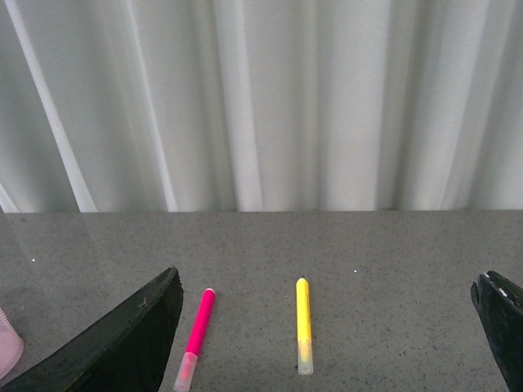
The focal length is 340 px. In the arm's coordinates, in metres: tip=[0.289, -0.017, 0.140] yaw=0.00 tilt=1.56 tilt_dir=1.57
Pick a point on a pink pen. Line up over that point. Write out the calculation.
Pink pen: pixel (196, 336)
Spot straight below the gripper: below the image
Error right in the image ≈ -0.136 m
Error up in the image ≈ 0.176 m
Image right, in the arm's axes = (cos(yaw), sin(yaw)) = (cos(0.00), sin(0.00)) = (1.000, 0.000)
Image up, in the arm's axes = (-sin(yaw), cos(yaw)) = (0.000, 1.000)
Move = error right × image right + error up × image up = -0.136 × (1.000, 0.000) + 0.176 × (0.000, 1.000) = (-0.136, 0.176) m
New position = tip + move = (0.289, -0.017) + (-0.136, 0.176) = (0.153, 0.159) m
Distance to move = √((-0.136)² + 0.176²) = 0.222 m
Already lined up (within 0.02 m)? 0.222 ≥ 0.02, so no
